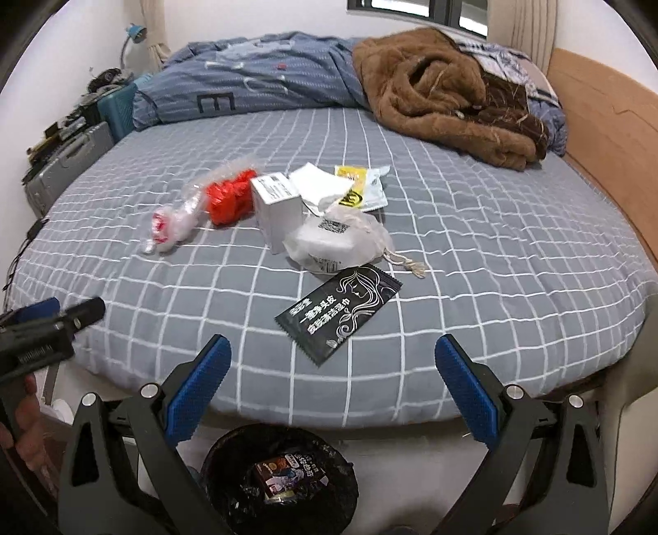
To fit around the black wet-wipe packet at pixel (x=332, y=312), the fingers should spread 58 mm.
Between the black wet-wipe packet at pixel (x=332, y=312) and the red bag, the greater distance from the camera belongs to the red bag.
